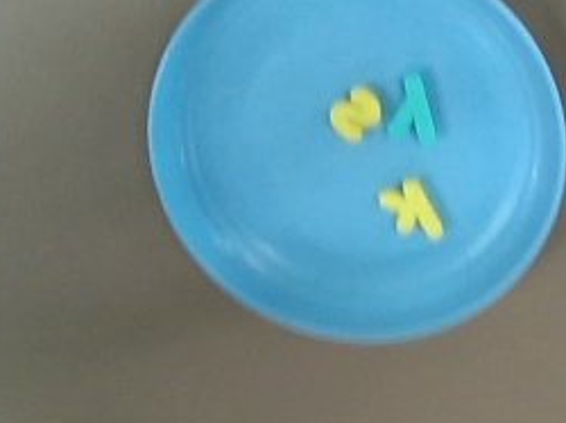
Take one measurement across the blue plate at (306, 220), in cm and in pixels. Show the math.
Physical size ≈ 19.5 cm
Edge pixels: (150, 140), (564, 140)
Size in pixels = 564 − 150 = 414 px
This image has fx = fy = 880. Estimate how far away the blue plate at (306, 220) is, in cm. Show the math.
Depth = focal length × physical size / size in pixels = 880 × 19.5 / 414 = 41.4 cm
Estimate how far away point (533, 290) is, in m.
0.466
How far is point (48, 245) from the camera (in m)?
0.473
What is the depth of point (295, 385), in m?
0.504
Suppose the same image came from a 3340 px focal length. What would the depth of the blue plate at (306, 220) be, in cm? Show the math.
Depth = focal length × physical size / size in pixels = 3340 × 19.5 / 414 = 157.3 cm
